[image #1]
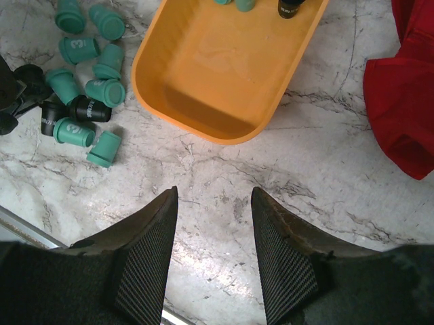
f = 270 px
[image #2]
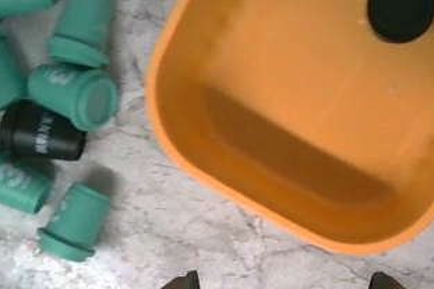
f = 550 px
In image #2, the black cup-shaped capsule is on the left.
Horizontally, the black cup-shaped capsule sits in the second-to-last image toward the left.
